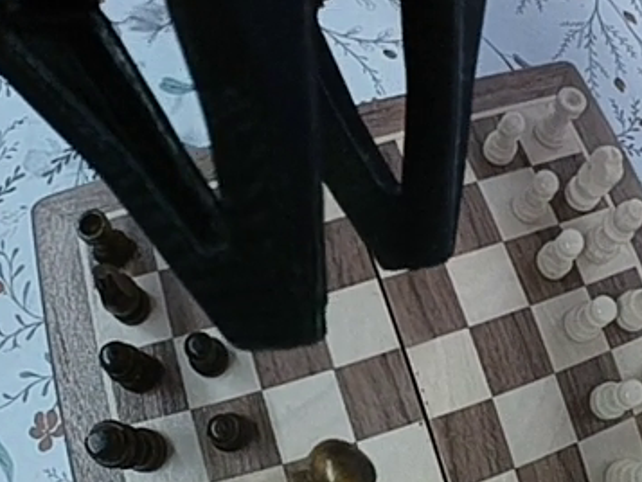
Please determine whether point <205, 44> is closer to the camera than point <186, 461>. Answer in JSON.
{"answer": true}
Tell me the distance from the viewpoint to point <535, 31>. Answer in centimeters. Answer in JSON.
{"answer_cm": 34.0}
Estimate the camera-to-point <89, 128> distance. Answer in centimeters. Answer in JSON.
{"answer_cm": 8.1}
